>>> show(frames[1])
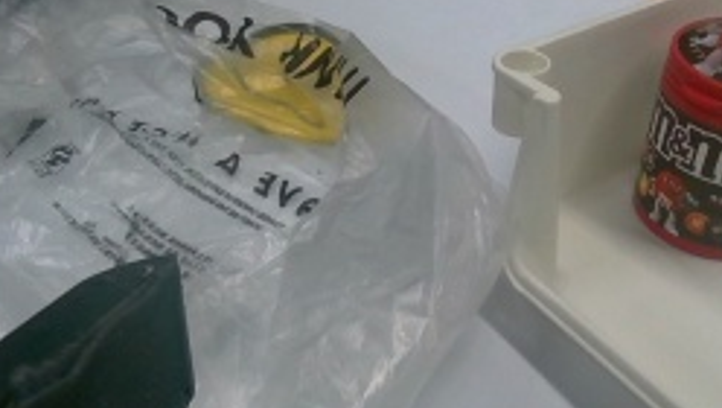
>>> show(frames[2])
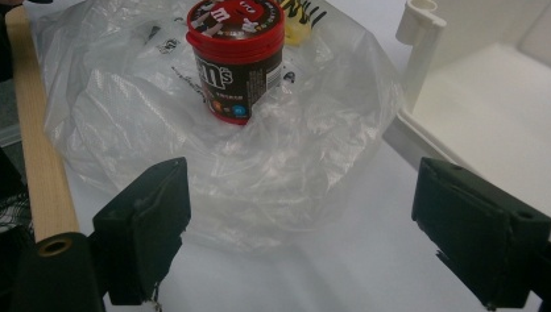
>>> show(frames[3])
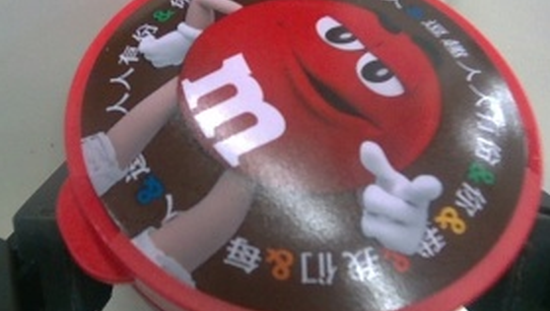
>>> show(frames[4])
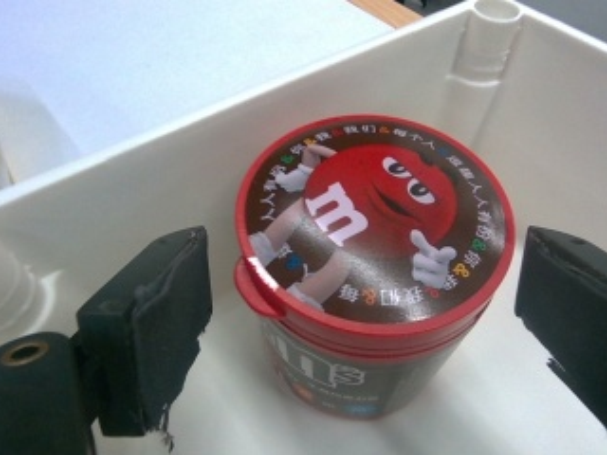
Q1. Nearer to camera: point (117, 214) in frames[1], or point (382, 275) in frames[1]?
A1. point (382, 275) in frames[1]

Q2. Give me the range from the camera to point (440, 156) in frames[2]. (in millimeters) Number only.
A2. 186

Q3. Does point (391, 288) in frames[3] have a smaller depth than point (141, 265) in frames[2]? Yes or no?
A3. yes

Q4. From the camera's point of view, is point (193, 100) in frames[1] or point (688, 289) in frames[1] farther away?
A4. point (193, 100) in frames[1]

